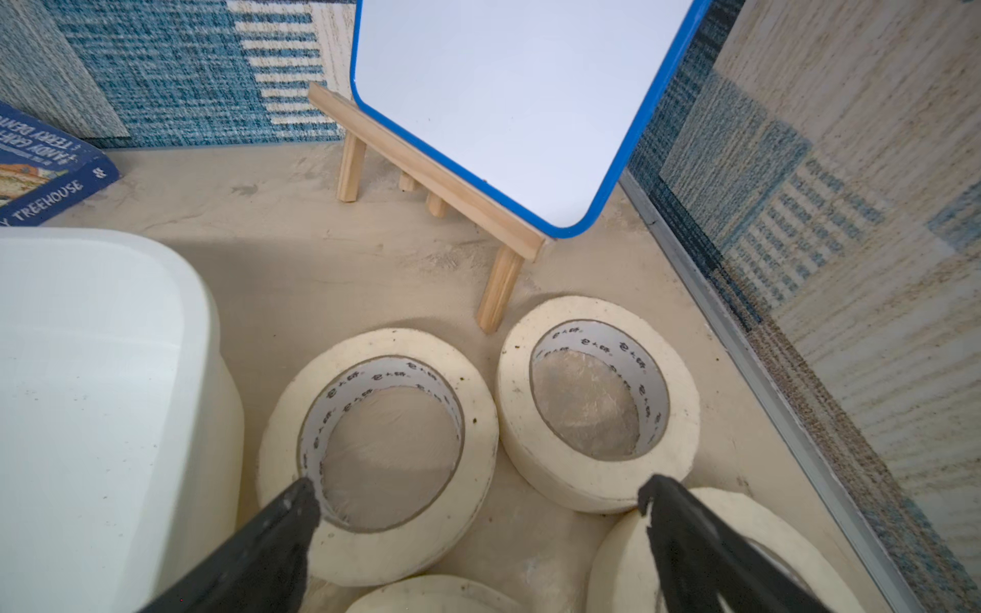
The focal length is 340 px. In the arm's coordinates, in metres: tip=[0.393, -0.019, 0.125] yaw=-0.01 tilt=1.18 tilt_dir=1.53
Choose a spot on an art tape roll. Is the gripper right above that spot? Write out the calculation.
Art tape roll: pixel (386, 358)
Spot straight below the gripper: (470, 557)
Error right in the picture ≈ -0.054 m
Error up in the picture ≈ 0.083 m
Picture right, in the arm's axes = (cos(yaw), sin(yaw)) = (cos(-0.01), sin(-0.01)) = (1.000, -0.010)
Picture up, in the arm's axes = (-sin(yaw), cos(yaw)) = (0.010, 1.000)
Move = error right × picture right + error up × picture up = -0.054 × (1.000, -0.010) + 0.083 × (0.010, 1.000) = (-0.053, 0.084) m
Target = tip + move = (0.393, -0.019) + (-0.053, 0.084) = (0.340, 0.065) m
Distance to move = √((-0.053)² + 0.084²) = 0.099 m
Lined up (within 0.02 m)? 0.099 ≥ 0.02, so no
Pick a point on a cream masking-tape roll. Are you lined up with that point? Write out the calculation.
Cream masking-tape roll: pixel (625, 584)
Spot straight below the gripper: (470, 557)
Error right in the picture ≈ 0.065 m
Error up in the picture ≈ -0.011 m
Picture right, in the arm's axes = (cos(yaw), sin(yaw)) = (cos(-0.01), sin(-0.01)) = (1.000, -0.010)
Picture up, in the arm's axes = (-sin(yaw), cos(yaw)) = (0.010, 1.000)
Move = error right × picture right + error up × picture up = 0.065 × (1.000, -0.010) + (-0.011) × (0.010, 1.000) = (0.065, -0.012) m
Target = tip + move = (0.393, -0.019) + (0.065, -0.012) = (0.458, -0.031) m
Distance to move = √(0.065² + (-0.012)²) = 0.066 m
Lined up (within 0.02 m)? 0.066 ≥ 0.02, so no
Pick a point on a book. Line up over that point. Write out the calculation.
Book: pixel (79, 171)
Spot straight below the gripper: (470, 557)
Error right in the picture ≈ -0.339 m
Error up in the picture ≈ 0.241 m
Picture right, in the arm's axes = (cos(yaw), sin(yaw)) = (cos(-0.01), sin(-0.01)) = (1.000, -0.010)
Picture up, in the arm's axes = (-sin(yaw), cos(yaw)) = (0.010, 1.000)
Move = error right × picture right + error up × picture up = -0.339 × (1.000, -0.010) + 0.241 × (0.010, 1.000) = (-0.337, 0.244) m
Target = tip + move = (0.393, -0.019) + (-0.337, 0.244) = (0.056, 0.225) m
Distance to move = √((-0.337)² + 0.244²) = 0.416 m
Lined up already (within 0.02 m)? 0.416 ≥ 0.02, so no
